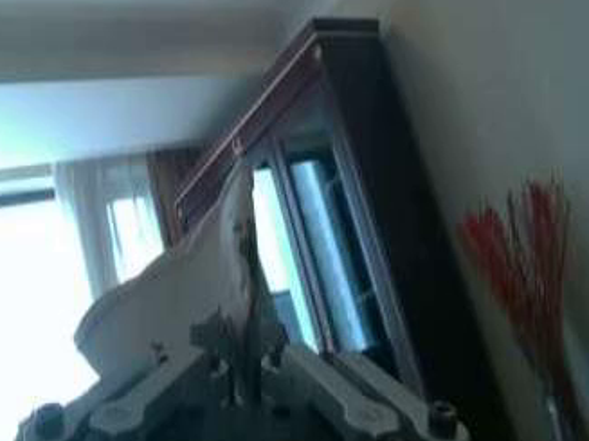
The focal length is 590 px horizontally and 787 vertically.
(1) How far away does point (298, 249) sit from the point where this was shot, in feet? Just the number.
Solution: 9.4
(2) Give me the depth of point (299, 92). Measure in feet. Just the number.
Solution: 9.0
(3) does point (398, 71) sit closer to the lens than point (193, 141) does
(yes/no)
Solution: Yes
